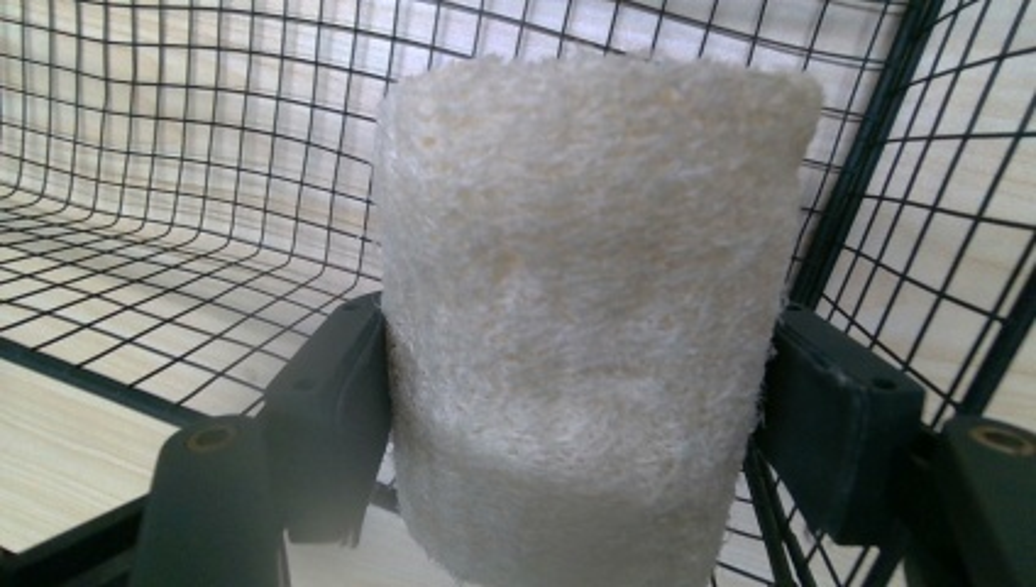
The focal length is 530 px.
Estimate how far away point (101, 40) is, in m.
0.19
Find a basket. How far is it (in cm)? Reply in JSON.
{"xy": [189, 116], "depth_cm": 18.9}
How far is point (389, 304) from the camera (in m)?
0.08
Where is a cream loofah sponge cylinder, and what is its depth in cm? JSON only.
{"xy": [587, 184], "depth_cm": 5.8}
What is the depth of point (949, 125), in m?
0.13
